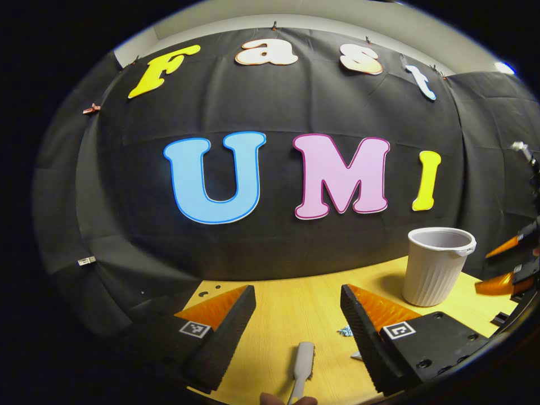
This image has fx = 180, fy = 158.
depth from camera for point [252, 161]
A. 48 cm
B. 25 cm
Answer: A
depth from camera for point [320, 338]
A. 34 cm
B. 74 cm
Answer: A
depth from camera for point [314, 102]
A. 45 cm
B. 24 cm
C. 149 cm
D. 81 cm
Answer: A
